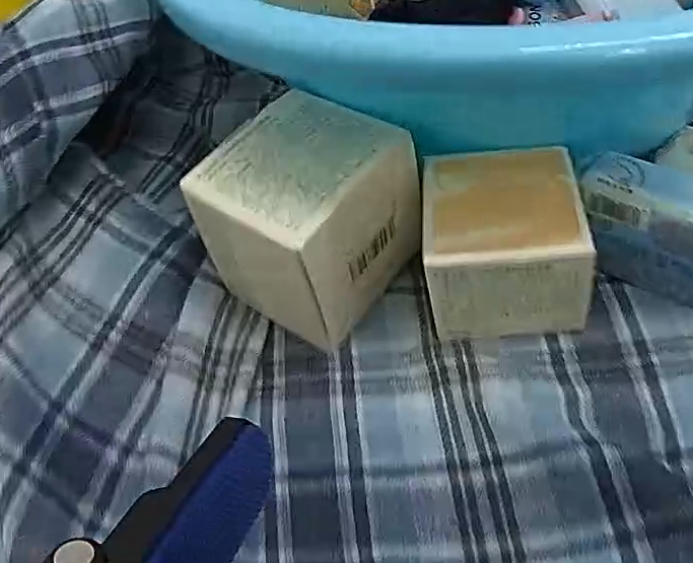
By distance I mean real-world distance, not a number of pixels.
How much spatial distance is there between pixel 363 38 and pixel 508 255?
0.075 m

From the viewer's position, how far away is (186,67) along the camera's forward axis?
335 millimetres

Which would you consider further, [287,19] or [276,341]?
[276,341]

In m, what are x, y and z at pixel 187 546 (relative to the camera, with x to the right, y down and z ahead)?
(-0.026, 0.039, 0.087)

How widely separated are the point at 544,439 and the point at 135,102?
24.7cm

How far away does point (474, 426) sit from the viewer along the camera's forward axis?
0.188 meters

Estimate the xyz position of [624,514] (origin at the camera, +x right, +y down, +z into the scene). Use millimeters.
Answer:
(74, 67, 154)

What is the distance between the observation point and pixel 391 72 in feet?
0.491

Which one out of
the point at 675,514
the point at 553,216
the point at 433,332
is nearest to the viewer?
the point at 675,514

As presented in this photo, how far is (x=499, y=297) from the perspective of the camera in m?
0.190

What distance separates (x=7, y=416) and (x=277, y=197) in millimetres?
116

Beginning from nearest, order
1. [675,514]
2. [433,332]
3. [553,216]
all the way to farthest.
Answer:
[675,514] → [553,216] → [433,332]

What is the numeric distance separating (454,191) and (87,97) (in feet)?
0.496

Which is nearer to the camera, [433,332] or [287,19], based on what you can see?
[287,19]

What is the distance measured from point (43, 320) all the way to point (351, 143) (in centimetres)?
13.1

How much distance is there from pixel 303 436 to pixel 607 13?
0.198 meters

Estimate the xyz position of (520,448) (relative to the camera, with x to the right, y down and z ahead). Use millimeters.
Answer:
(50, 51, 178)

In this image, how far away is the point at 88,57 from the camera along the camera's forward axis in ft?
0.768

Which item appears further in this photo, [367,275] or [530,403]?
[367,275]

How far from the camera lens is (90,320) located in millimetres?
225

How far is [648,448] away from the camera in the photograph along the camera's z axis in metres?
0.167

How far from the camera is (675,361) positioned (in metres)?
0.185

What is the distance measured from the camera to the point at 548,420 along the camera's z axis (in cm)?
17.8
